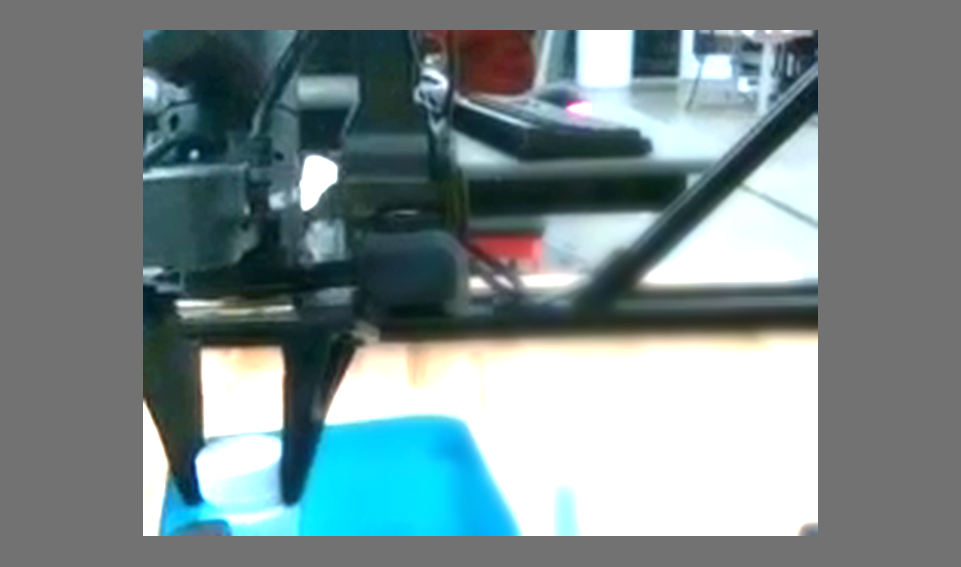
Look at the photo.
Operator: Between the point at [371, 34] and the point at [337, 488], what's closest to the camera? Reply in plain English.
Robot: Comparing how far the point at [371, 34] and the point at [337, 488] are from the camera, the nearer is the point at [337, 488].
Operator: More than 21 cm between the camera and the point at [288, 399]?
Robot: yes
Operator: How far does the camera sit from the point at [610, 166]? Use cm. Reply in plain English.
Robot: The distance between the lens and the point at [610, 166] is 120.6 cm.
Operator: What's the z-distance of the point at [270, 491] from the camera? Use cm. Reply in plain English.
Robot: The point at [270, 491] is at a depth of 39.3 cm.
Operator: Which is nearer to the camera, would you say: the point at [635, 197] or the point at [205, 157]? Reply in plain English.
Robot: In the comparison between the point at [635, 197] and the point at [205, 157], the closer to the camera is the point at [205, 157].
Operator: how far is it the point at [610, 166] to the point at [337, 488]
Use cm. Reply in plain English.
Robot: The actual distance between the point at [610, 166] and the point at [337, 488] is close to 82.3 cm.
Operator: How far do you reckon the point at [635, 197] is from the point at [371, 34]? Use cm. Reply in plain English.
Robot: The point at [371, 34] lies at a distance from the point at [635, 197] of about 63.8 cm.
